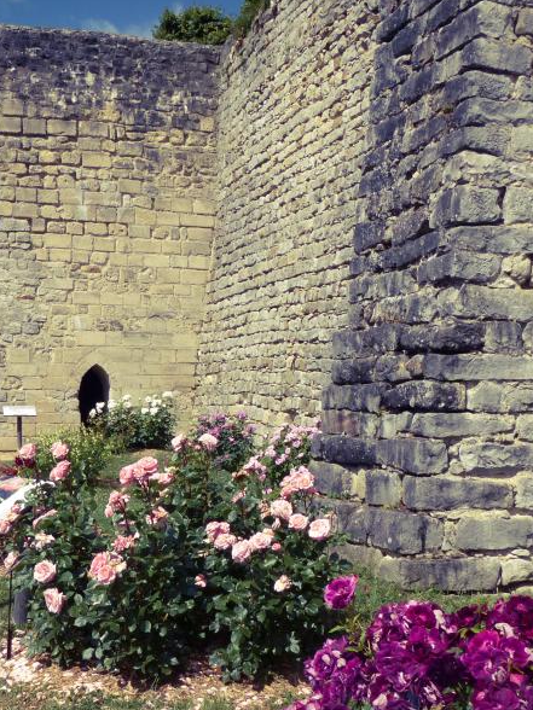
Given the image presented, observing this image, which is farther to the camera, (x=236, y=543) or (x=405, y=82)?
(x=405, y=82)

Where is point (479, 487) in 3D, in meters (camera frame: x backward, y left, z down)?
(-5.50, -1.29, 0.80)

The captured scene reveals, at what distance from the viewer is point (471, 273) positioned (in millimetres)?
5682

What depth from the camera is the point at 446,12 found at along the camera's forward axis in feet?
20.1

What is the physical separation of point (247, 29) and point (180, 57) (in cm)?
166

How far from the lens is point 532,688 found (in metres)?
2.55

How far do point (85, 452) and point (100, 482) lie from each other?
1.43ft

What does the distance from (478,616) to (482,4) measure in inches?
165

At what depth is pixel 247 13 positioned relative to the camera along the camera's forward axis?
14314 mm

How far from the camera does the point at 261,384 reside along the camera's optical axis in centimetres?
1299

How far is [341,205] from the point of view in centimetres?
1104

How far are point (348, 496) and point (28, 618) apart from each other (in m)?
2.30

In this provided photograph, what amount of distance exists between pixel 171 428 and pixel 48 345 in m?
2.47

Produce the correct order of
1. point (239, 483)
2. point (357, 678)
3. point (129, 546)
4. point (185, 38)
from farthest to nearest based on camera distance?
point (185, 38) → point (239, 483) → point (129, 546) → point (357, 678)

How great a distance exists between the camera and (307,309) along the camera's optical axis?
11.7 metres

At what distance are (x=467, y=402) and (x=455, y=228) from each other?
1.09 meters

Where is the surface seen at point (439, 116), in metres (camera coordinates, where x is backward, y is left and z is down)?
(-6.06, -1.12, -1.55)

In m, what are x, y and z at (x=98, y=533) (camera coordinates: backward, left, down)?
(-5.29, 1.00, 1.06)

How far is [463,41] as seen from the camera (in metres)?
5.91

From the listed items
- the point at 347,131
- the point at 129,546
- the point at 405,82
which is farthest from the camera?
the point at 347,131

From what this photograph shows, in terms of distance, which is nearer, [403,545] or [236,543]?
[236,543]

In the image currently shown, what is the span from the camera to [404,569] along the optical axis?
5.47 m

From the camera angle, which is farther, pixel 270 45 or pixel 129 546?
pixel 270 45
